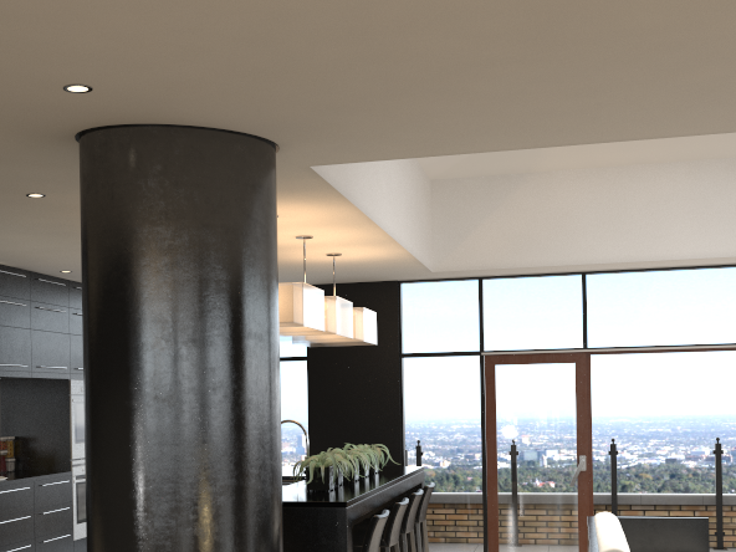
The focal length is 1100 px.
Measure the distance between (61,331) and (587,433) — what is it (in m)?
4.77

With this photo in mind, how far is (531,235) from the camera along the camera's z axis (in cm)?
979

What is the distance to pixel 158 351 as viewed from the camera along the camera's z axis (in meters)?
4.35

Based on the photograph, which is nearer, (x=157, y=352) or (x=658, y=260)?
(x=157, y=352)

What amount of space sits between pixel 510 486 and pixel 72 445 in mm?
3993

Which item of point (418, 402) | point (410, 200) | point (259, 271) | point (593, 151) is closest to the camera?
point (259, 271)

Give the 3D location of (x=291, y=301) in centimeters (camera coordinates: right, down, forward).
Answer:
(-44, 15, 632)

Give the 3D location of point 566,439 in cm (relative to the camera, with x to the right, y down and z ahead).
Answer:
(179, 149, 1005)

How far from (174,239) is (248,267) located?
1.15 ft

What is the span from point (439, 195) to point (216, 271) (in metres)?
5.65

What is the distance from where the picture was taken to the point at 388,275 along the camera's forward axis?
1005 centimetres

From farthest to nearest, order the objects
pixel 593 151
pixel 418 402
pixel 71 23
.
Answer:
pixel 418 402 → pixel 593 151 → pixel 71 23

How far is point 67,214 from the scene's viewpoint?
639 centimetres

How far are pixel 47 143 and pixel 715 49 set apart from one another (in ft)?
8.68

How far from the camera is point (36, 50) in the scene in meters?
3.48

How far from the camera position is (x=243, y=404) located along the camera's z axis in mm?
4505

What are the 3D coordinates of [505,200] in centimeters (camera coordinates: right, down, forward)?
(118, -64, 985)

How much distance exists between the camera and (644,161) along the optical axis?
9624mm

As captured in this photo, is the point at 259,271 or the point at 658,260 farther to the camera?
the point at 658,260

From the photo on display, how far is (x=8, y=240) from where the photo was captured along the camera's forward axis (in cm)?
729

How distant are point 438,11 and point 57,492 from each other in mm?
6912

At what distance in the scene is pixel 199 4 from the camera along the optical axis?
317cm

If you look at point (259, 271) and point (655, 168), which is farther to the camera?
point (655, 168)
